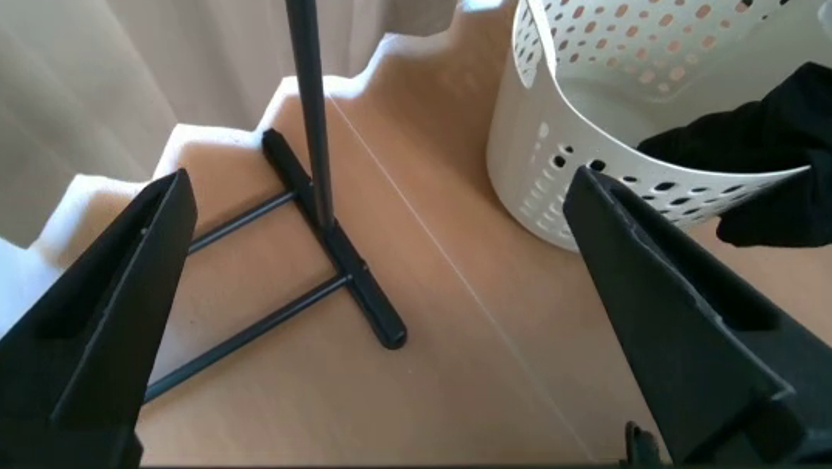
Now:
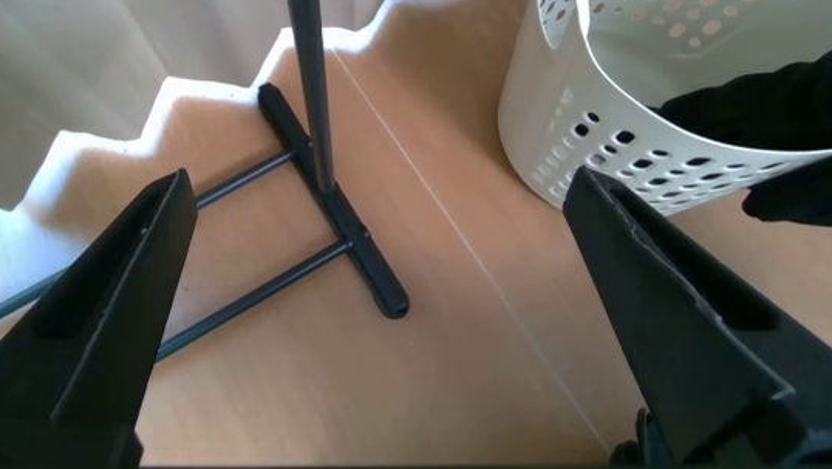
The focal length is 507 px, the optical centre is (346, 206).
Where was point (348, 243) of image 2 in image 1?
[348, 276]
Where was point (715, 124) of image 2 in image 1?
[684, 157]
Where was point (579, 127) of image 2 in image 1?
[556, 159]
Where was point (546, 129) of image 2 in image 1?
[528, 163]
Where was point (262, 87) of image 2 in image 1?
[265, 132]
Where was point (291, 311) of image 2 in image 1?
[293, 343]
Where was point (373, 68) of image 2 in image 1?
[368, 114]
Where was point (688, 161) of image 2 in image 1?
[656, 186]
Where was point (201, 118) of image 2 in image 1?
[208, 162]
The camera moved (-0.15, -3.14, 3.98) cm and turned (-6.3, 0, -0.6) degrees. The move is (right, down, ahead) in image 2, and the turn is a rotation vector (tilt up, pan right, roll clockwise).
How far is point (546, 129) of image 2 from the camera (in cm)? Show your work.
Same point in image 1: (528, 163)
Lens distortion: small
Corrected for the turn = (528, 163) rotated by (6.3, 0, 0.6) degrees = (532, 108)
Disparity in y = 108 - 129 = -21 px
Pixels from centre = 108 - 206 = -98 px
Depth = (focal length × move down - pixels from centre × move ahead) / disparity = (507 × (-3.14) - (-98) × 3.98) / (-21) = (-1591.98 - (-390.04)) / (-21) = -1201.94 / (-21) = 57.2 cm
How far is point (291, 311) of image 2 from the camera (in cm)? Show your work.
Same point in image 1: (293, 343)
Lens distortion: small
Corrected for the turn = (293, 343) rotated by (6.3, 0, 0.6) degrees = (293, 284)
Disparity in y = 284 - 311 = -27 px
Pixels from centre = 284 - 206 = 78 px
Depth = (focal length × move down - pixels from centre × move ahead) / disparity = (507 × (-3.14) - 78 × 3.98) / (-27) = (-1591.98 - 310.44) / (-27) = -1902.42 / (-27) = 70.5 cm
